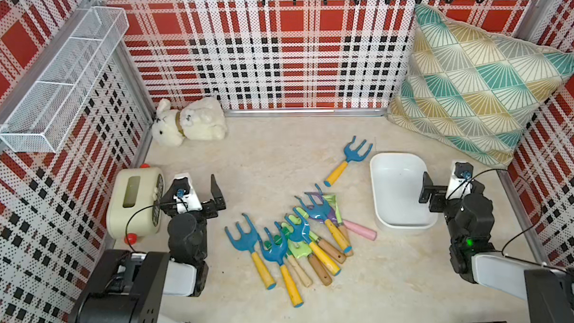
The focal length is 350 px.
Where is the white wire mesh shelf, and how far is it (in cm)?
(45, 116), 70.7 cm
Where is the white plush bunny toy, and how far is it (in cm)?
(202, 118), 106.9 cm
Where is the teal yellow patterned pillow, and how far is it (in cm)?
(461, 85), 94.0 cm
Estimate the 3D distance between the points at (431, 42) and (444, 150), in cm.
35.7
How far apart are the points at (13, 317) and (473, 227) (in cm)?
91.5
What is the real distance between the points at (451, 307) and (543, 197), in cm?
42.6
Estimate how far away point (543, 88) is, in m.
0.861
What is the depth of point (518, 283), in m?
0.537
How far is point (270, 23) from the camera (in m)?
1.026
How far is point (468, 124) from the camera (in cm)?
98.4
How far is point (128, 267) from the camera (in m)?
0.521
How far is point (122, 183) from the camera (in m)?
0.934
